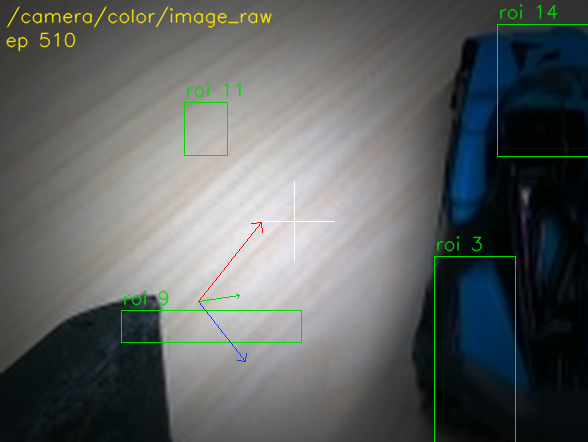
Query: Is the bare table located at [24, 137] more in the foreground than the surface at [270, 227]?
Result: No.
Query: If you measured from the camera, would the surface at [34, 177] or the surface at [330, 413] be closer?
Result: surface at [330, 413]
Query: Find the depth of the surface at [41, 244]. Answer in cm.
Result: 21
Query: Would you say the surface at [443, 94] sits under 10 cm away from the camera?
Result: No.
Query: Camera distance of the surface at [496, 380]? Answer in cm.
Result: 13
